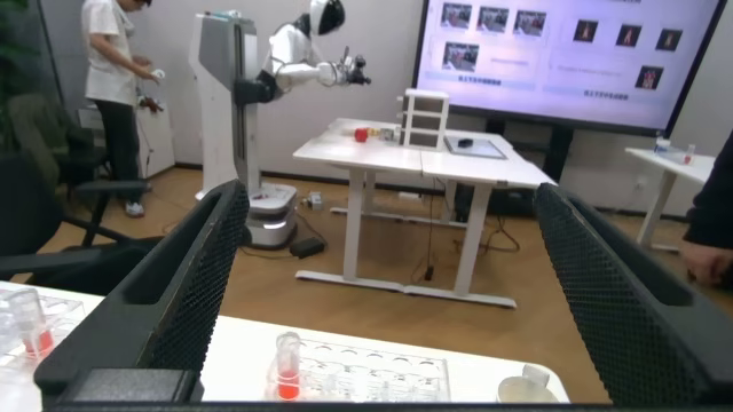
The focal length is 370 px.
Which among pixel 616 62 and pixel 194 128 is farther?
pixel 194 128

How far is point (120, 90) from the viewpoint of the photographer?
8.014 ft

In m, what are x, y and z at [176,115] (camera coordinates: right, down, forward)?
(-1.736, -0.884, 3.449)

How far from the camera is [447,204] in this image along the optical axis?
277.6 cm

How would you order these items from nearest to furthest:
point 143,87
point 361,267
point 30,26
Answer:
point 361,267, point 30,26, point 143,87

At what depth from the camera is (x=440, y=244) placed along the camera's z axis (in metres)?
2.55

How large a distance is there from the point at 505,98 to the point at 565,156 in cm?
69.2

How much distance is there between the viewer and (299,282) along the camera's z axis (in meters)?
2.00

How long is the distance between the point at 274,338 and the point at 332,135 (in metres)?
1.63

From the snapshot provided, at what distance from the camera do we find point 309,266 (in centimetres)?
216.4

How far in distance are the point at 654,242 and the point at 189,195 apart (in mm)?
3657

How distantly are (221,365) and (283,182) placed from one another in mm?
3028

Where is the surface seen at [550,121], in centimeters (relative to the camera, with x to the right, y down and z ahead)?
(139.1, -65.4, 275.0)

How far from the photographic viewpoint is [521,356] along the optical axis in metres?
1.61

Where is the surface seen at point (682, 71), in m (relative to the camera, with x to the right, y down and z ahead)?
(2.183, -0.947, 2.518)

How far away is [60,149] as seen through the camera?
242.4cm

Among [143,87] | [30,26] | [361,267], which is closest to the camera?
[361,267]

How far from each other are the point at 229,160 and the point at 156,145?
160.5cm

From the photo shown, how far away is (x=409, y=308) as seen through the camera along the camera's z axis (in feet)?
6.11

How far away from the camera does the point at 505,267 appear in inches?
90.59

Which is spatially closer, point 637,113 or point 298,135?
point 637,113

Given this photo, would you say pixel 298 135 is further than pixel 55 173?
Yes

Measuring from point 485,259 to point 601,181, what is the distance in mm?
1620
